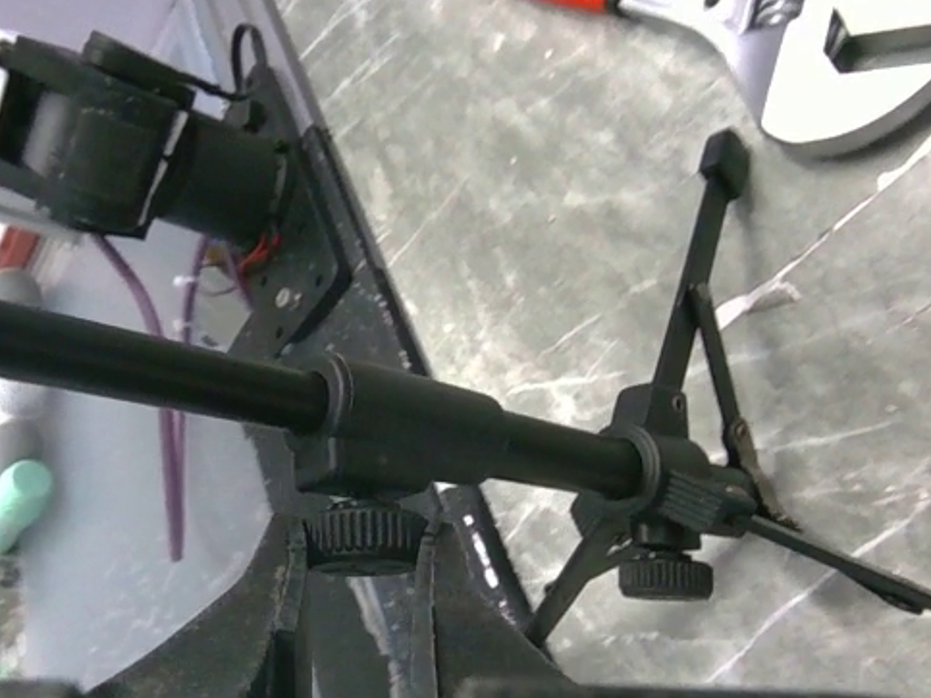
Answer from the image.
Suppose the planner flips the frame vertically. Which side, left or right, holds the small black tripod stand @ column 700, row 502?

Right.

Viewed in portrait after a clockwise quarter-turn, does the small black tripod stand @ column 700, row 502 lie toward the top or bottom?

Bottom.

